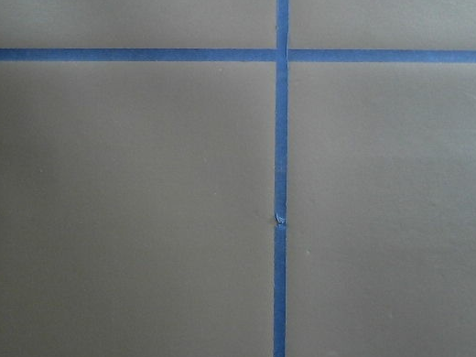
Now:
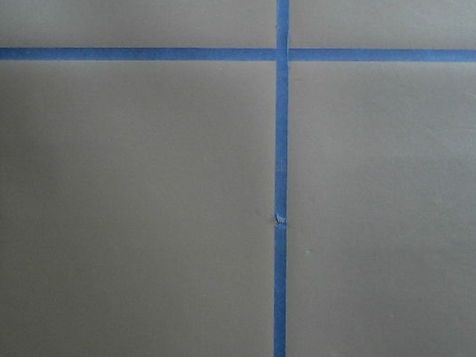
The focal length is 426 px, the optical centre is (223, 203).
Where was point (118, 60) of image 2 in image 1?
[118, 61]
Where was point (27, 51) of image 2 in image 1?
[26, 52]
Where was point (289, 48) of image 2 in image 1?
[289, 48]
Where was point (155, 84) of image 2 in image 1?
[155, 85]
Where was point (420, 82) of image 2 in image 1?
[420, 83]
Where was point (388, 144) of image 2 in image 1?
[388, 144]
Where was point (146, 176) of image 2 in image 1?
[145, 176]
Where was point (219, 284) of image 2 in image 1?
[219, 284]
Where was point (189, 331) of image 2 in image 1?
[189, 332]
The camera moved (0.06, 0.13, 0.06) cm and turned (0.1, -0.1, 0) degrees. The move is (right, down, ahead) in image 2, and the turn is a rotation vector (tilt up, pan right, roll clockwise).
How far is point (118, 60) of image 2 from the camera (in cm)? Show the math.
Match in image 1: (118, 61)
Lens distortion: small
Corrected for the turn = (118, 61) rotated by (-0.1, 0.1, 0) degrees = (119, 62)
Shift in y = 62 - 60 = 2 px, too small to triangulate
Depth ≈ 34.3 cm
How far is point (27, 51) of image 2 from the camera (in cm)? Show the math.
Match in image 1: (26, 52)
Lens distortion: small
Corrected for the turn = (26, 52) rotated by (-0.1, 0.1, 0) degrees = (27, 53)
Shift in y = 53 - 51 = 2 px, too small to triangulate
Depth ≈ 34.2 cm
